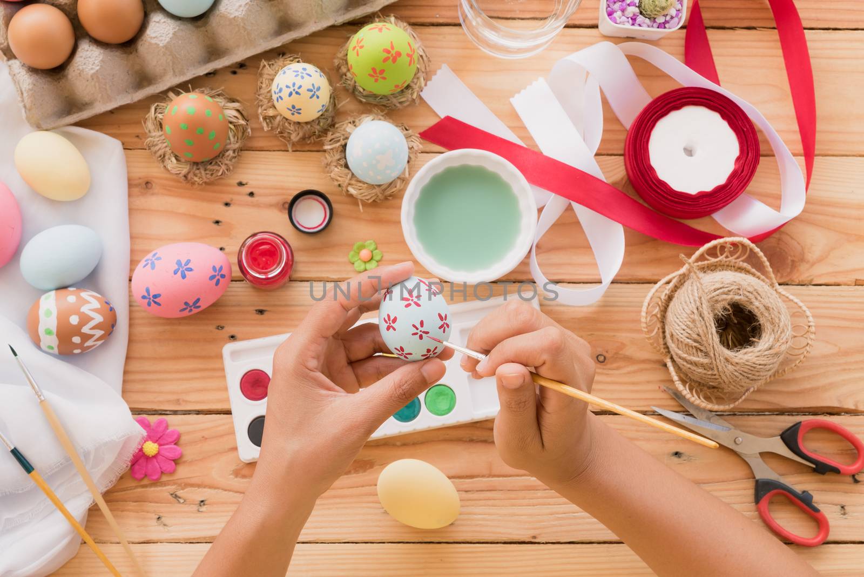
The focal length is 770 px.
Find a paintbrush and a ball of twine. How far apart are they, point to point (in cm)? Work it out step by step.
Paintbrush: pixel (592, 399), depth ≈ 41.5 cm
Ball of twine: pixel (725, 324), depth ≈ 58.4 cm
Gap in the image plane ≈ 13.9 cm
Depth gap = 58.4 - 41.5 = 16.9 cm
Distance = √(gap in the image plane² + depth gap²) = √(13.9² + 16.9²) = 21.9 cm
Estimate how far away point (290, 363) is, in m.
0.47
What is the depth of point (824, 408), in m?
0.60
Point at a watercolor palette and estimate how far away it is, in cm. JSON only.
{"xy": [406, 420], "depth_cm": 57.9}
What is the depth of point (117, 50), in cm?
57.1
